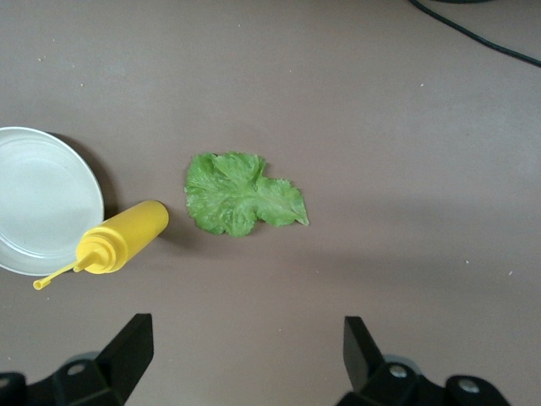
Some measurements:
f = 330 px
Operator: A person stands opposite the camera, facing it. Is 'reach left from the yellow squeeze bottle @ (110, 244)' the right advice for getting the green lettuce leaf? Format: JSON
Robot: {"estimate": "yes"}
Operator: If a tool sweeps the yellow squeeze bottle @ (110, 244) rightward in the camera image, does the yellow squeeze bottle @ (110, 244) get closer to the green lettuce leaf? Format: JSON
Robot: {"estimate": "yes"}
